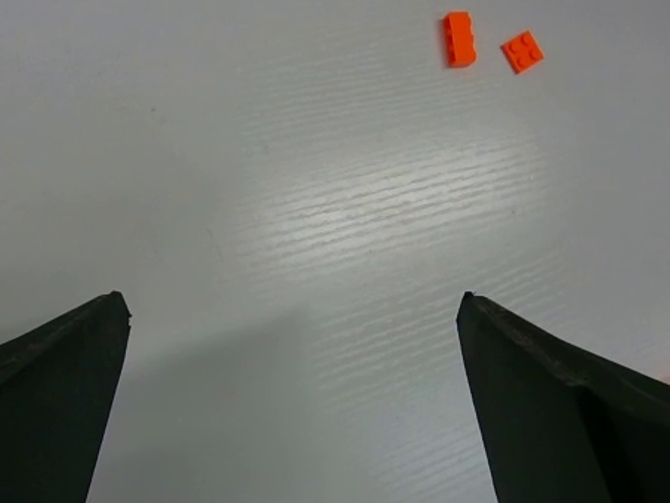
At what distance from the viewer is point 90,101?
9.01 inches

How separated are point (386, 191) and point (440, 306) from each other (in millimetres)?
57

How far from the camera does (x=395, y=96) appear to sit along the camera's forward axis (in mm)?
263

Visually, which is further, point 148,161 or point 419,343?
point 419,343

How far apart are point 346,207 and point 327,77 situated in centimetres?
5.8

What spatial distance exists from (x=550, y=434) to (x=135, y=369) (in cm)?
17.7

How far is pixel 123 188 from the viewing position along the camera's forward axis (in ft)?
0.758

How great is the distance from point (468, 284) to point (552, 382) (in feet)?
0.579

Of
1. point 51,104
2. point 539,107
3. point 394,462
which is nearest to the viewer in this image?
point 51,104

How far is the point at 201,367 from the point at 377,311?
0.259 feet

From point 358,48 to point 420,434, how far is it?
175mm

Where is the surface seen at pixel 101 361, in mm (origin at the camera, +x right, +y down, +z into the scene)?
(-54, 25, 131)

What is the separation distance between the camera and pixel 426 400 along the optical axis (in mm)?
261

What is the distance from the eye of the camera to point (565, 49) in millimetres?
287

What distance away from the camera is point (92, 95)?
0.229 meters

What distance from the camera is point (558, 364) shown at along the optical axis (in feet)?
0.318

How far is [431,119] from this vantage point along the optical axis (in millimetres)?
267

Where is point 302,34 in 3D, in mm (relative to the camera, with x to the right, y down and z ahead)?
(-14, -96, 253)

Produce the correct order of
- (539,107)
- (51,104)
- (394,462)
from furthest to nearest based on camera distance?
(539,107)
(394,462)
(51,104)

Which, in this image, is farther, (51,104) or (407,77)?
(407,77)

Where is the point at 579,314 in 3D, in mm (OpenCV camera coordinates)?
(117, 30, 283)

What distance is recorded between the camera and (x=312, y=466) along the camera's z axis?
246mm
